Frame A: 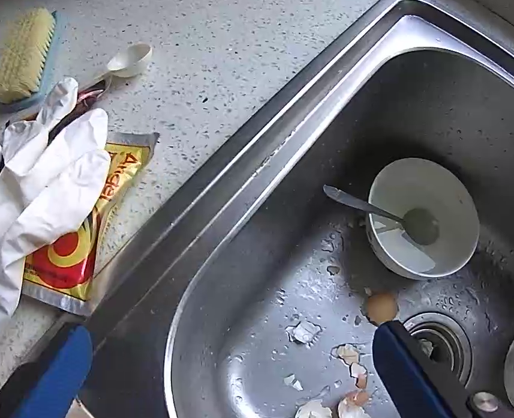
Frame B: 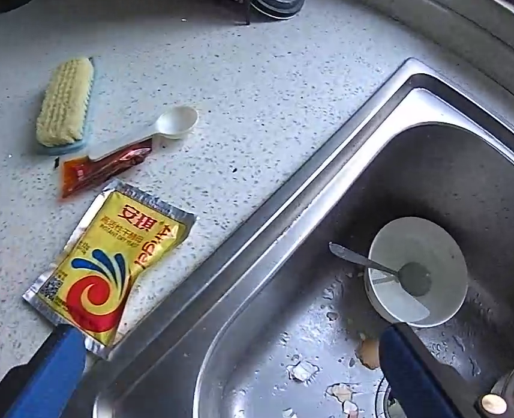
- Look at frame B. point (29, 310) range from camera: 7 in
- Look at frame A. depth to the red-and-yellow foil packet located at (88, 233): 6 in
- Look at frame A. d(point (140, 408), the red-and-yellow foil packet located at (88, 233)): 3 in
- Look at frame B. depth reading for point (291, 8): 13 in
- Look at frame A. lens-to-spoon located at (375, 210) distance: 13 in
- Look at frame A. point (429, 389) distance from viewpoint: 3 in
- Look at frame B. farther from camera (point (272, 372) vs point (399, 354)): Point (272, 372)
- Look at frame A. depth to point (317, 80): 8 in
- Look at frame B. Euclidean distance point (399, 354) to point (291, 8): 14 in
